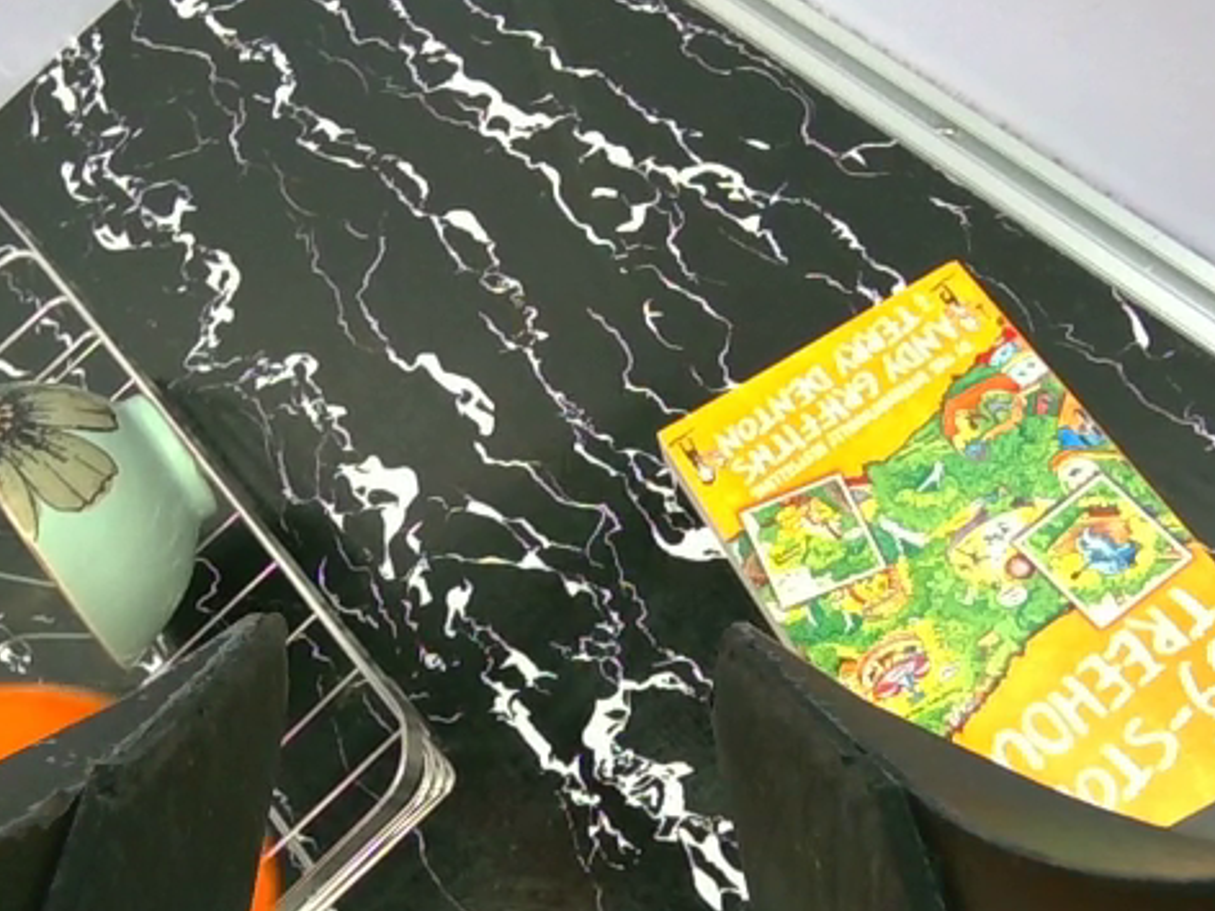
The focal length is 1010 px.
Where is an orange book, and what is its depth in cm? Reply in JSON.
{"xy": [922, 508], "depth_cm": 35.2}
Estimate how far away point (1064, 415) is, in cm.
34.9
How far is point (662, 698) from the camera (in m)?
0.38
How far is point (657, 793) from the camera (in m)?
0.37
